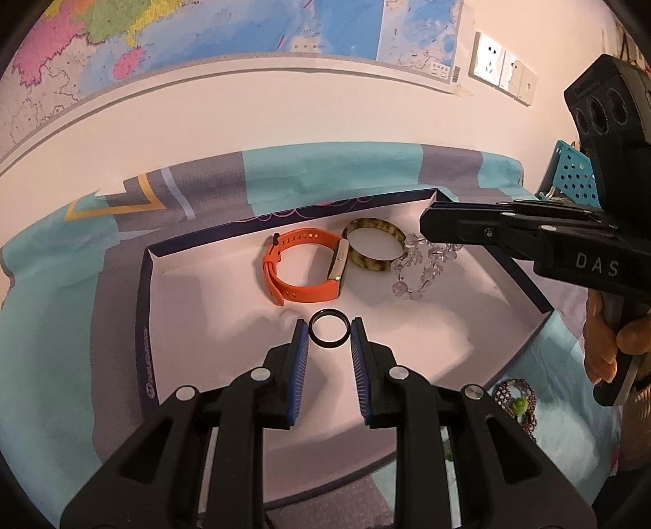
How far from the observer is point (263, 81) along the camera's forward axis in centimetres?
21.0

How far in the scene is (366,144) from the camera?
11.91 inches

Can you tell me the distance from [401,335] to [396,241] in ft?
0.33

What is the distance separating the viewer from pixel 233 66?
184 mm

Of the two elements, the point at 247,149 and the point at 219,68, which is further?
the point at 247,149

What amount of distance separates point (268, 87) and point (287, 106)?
3.4 centimetres

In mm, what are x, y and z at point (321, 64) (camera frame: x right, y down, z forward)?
(-6, -224, 215)

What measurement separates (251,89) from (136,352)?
0.26m

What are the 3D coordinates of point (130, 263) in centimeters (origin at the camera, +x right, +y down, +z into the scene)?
(-18.9, -0.1, 18.6)

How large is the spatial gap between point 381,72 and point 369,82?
2.2 cm

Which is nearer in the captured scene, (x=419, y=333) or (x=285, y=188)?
(x=419, y=333)

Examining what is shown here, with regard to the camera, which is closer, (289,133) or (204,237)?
(204,237)

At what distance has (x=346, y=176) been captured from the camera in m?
0.31

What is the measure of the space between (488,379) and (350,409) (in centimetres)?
10.7

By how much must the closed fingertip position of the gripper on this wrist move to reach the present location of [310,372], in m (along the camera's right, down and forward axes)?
(-0.010, 0.033, 0.017)

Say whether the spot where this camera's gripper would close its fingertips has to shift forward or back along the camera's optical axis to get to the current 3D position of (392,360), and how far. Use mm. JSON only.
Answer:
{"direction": "back", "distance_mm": 43}

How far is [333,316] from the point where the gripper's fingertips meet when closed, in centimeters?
1.4

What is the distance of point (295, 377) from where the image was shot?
3.15 inches

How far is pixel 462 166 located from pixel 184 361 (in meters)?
0.48

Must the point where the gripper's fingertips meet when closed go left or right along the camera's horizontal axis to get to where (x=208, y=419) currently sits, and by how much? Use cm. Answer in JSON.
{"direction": "left", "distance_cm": 3.7}

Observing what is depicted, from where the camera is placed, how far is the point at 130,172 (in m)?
0.21

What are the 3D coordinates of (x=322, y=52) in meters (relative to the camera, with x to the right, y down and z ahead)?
(-0.004, -0.235, 0.204)

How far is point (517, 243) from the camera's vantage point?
9.2 cm

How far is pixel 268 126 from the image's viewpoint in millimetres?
252

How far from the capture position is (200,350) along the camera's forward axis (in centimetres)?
14.6
